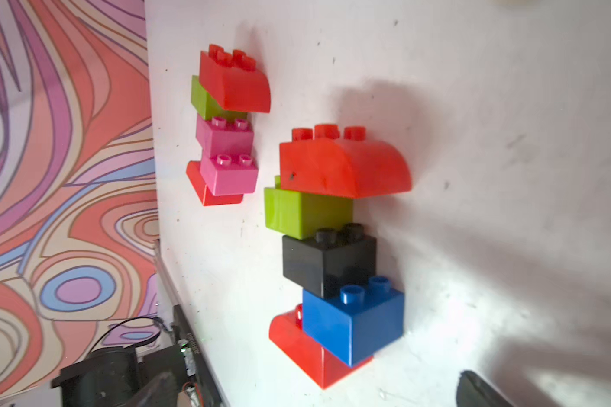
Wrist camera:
* **the lime green brick at (299, 213) depth value:** 5.1 inches
* **object length the blue brick at (353, 323):** 1.7 inches
* **the blue brick at (353, 323) depth value:** 4.4 inches
